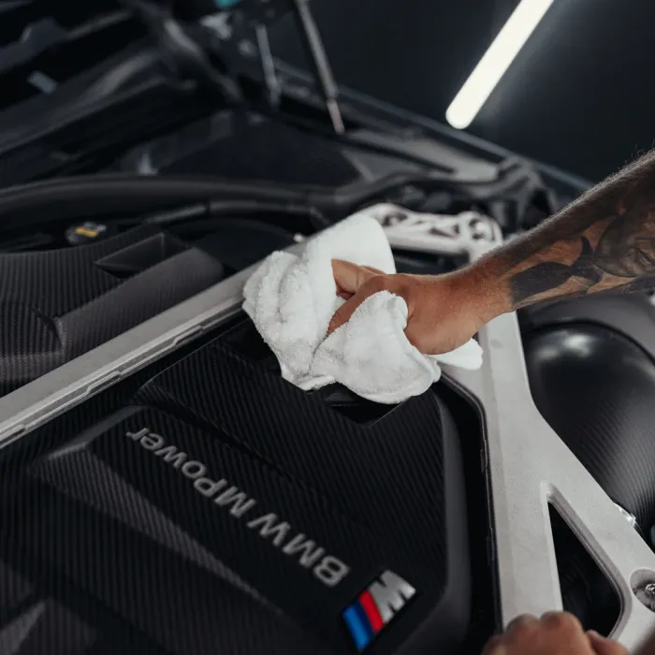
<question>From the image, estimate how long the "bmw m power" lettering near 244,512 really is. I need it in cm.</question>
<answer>Probably 22.6 centimeters.</answer>
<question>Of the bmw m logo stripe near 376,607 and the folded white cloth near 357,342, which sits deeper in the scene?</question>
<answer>The folded white cloth sits farther back.</answer>
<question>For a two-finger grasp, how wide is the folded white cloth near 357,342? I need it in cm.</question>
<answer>Probably around 20.2 centimeters.</answer>
